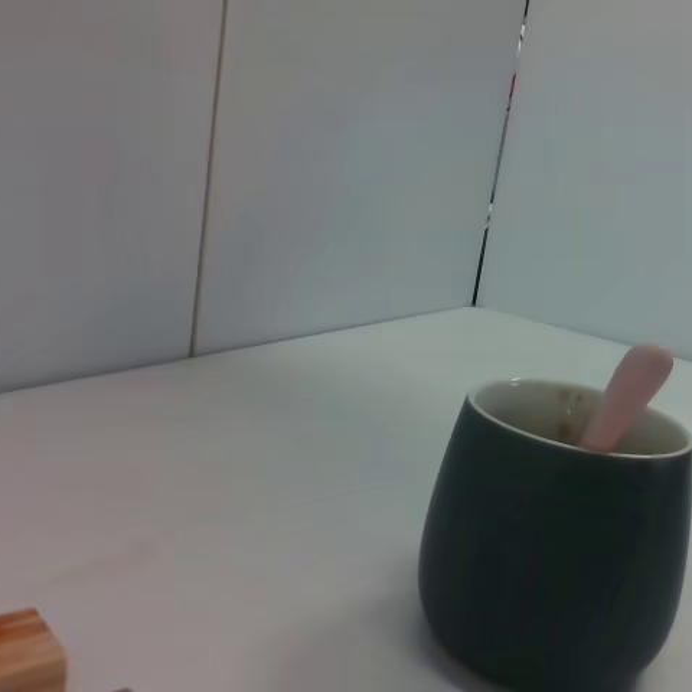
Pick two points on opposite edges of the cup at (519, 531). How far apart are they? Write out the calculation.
Actual size ~ 8.8 cm
Edge pixels: (429, 512), (684, 567)
Size in pixels = sqrt((684 - 429)**2 + (567 - 512)**2) = 261 px
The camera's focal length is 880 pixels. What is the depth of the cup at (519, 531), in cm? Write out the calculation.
Depth = focal length * actual size / size in pixels = 880 * 8.8 / 261 = 29.7 cm
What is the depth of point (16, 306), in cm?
47.9
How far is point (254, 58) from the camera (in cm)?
57.4
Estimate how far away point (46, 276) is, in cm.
48.9
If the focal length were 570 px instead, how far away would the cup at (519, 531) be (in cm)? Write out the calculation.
Depth = focal length * actual size / size in pixels = 570 * 8.8 / 261 = 19.2 cm
